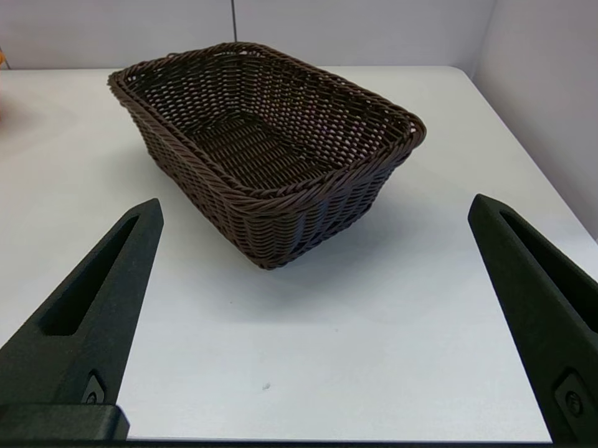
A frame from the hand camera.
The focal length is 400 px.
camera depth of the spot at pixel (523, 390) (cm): 26
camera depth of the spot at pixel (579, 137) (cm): 43
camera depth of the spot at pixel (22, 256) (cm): 34
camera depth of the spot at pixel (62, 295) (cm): 8
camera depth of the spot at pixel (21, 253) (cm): 34
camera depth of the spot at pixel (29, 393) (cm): 6
